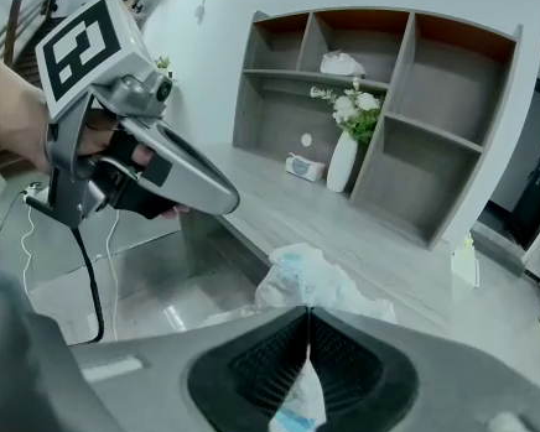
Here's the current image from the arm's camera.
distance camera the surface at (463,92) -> 0.259 metres
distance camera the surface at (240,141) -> 0.845 metres
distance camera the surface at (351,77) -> 0.376 metres
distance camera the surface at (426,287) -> 0.255 metres
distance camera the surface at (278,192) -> 0.511 metres
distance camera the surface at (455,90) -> 0.275 metres
